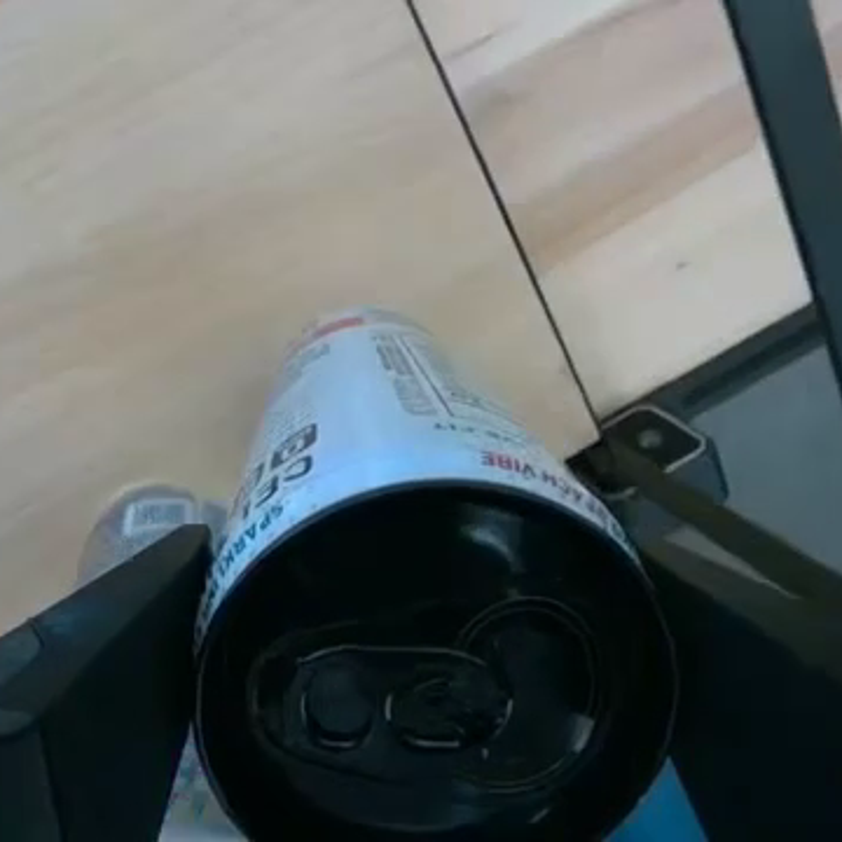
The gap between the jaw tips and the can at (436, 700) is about 2.9 centimetres.
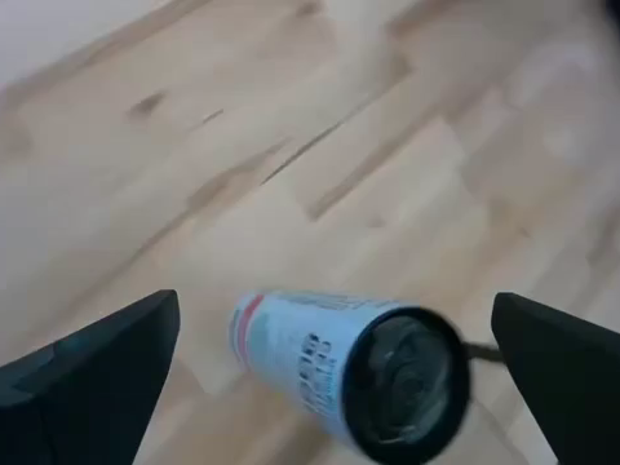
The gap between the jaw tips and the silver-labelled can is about 3.5 centimetres.
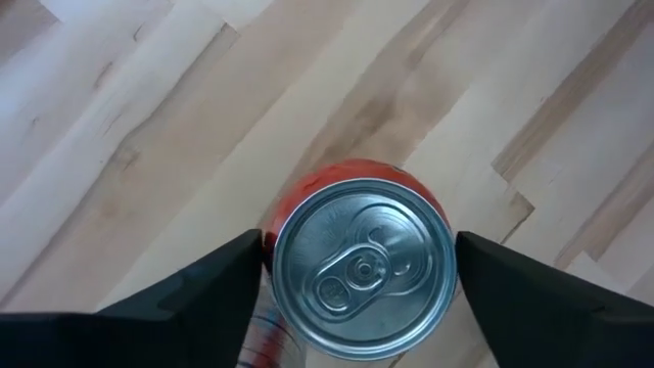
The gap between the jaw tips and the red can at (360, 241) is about 1.5 centimetres.
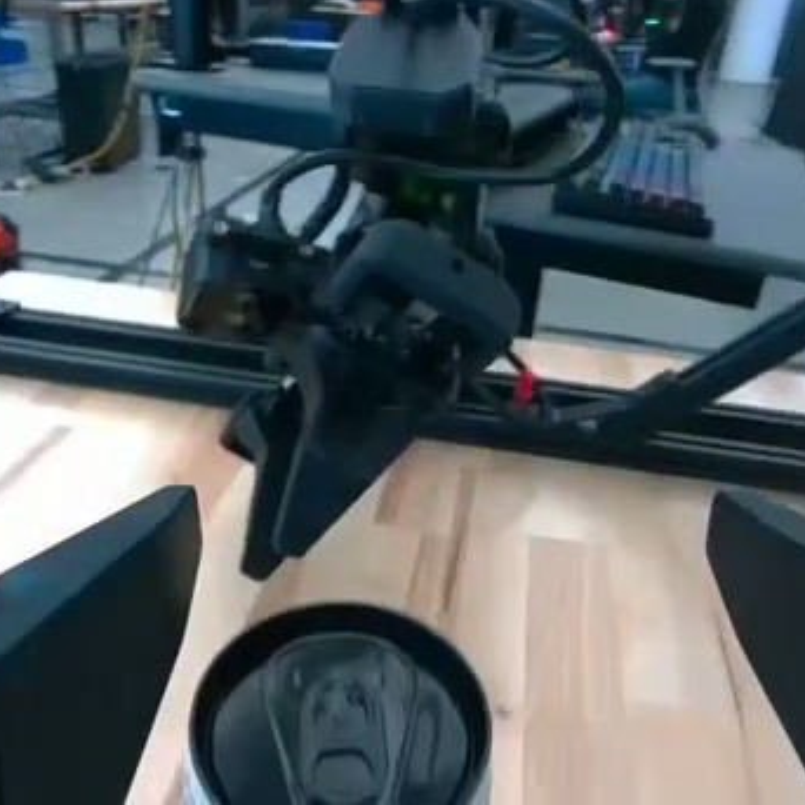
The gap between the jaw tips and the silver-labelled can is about 5.4 centimetres.
